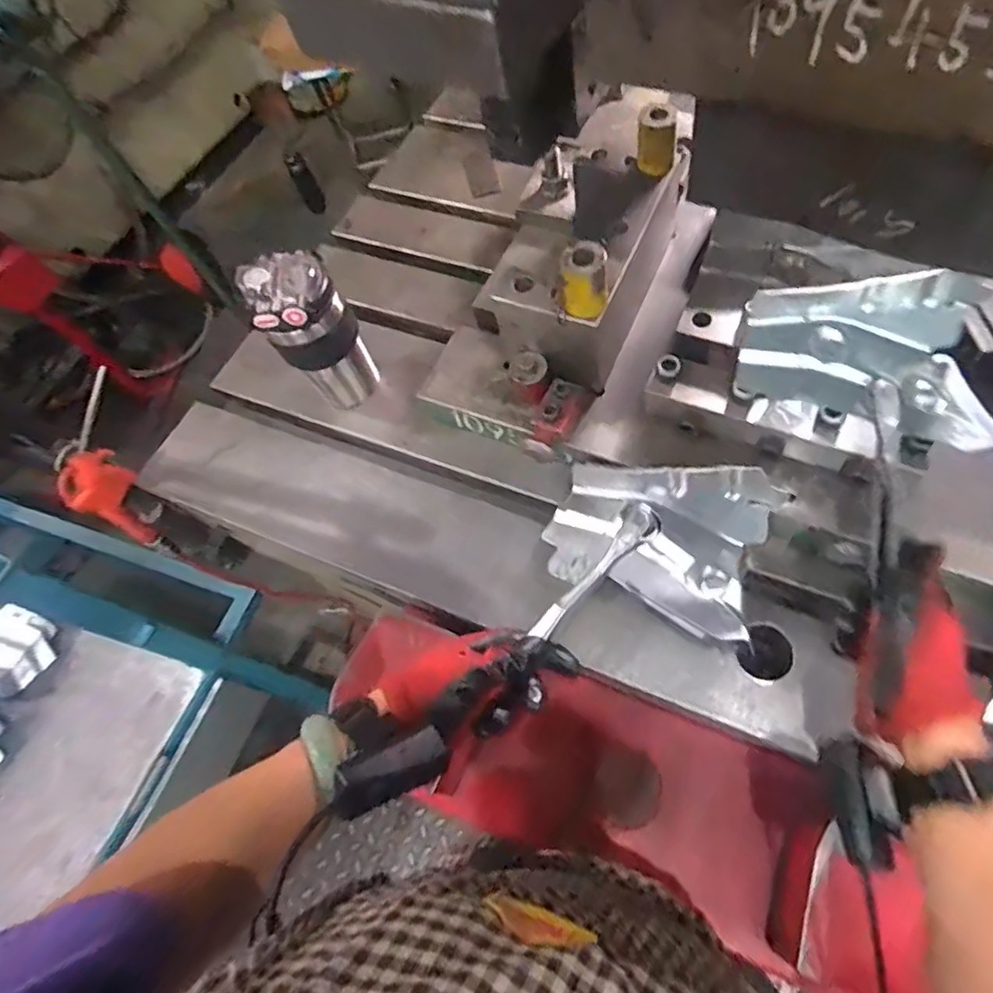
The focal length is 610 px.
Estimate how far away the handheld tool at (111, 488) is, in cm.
68.5
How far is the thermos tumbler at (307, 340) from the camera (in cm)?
63.5
